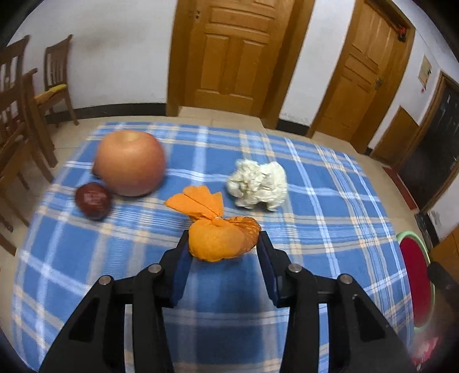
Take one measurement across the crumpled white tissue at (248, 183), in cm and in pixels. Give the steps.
Physical span: about 6.4 cm
Endpoints: (226, 182), (287, 187)
Span in pixels = sqrt((287 - 226)^2 + (187 - 182)^2) = 61 px
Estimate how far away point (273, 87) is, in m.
1.33
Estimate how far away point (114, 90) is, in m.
1.10
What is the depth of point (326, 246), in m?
0.17
